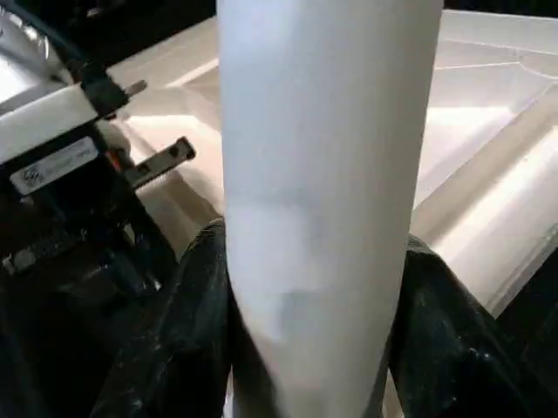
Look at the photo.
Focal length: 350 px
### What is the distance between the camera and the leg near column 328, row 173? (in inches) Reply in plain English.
The distance from the camera to the leg near column 328, row 173 is 2.4 inches.

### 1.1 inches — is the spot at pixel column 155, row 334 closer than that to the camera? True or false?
false

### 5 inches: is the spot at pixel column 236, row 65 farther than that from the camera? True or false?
false

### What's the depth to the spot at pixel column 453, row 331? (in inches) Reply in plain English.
The depth at the spot at pixel column 453, row 331 is 2.6 inches.

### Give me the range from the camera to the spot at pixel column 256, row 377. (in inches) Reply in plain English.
Seen from the camera, the spot at pixel column 256, row 377 lies at a depth of 3.1 inches.

